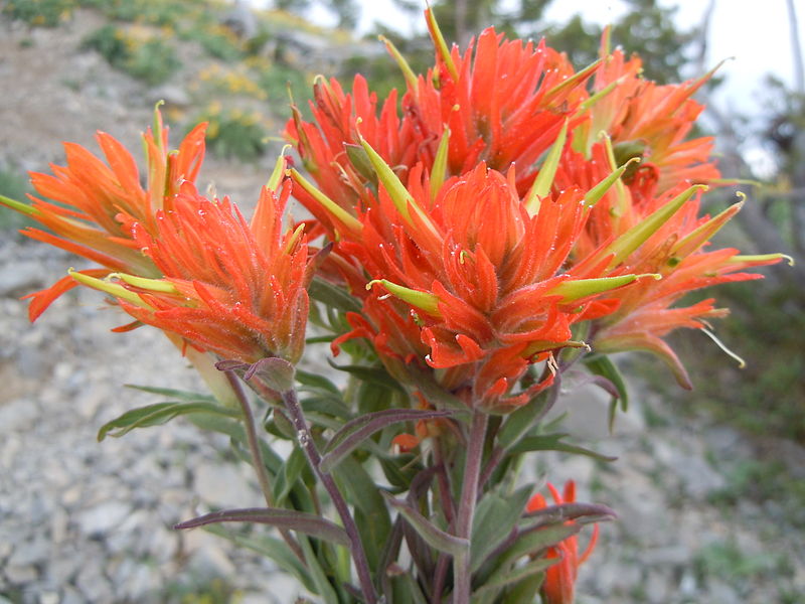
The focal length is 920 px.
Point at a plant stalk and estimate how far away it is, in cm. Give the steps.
Position in the image: (259, 457)
Endpoints: (230, 370), (303, 562)
Span in pixels = √((303 - 230)² + (562 - 370)²) = 205 px
True span ≈ 5.1 cm
Distance from the camera = focal length · true span / span in pixels = 920 · 5.1 / 205 = 22.9 cm
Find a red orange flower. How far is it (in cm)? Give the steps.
Position in the image: (470, 278)
Endpoints: (322, 208), (609, 311)
Span in pixels = √((609 - 322)² + (311 - 208)²) = 305 px
True span ≈ 5.9 cm
Distance from the camera = focal length · true span / span in pixels = 920 · 5.9 / 305 = 17.8 cm
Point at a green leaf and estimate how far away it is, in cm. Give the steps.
Position in the image: (274, 519)
Endpoints: (175, 525), (346, 534)
Span in pixels = √((346 - 175)² + (534 - 525)²) = 171 px
True span ≈ 4.0 cm
Distance from the camera = focal length · true span / span in pixels = 920 · 4.0 / 171 = 21.5 cm
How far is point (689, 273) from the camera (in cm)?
21.0
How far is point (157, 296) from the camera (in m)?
0.180
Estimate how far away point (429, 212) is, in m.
0.183
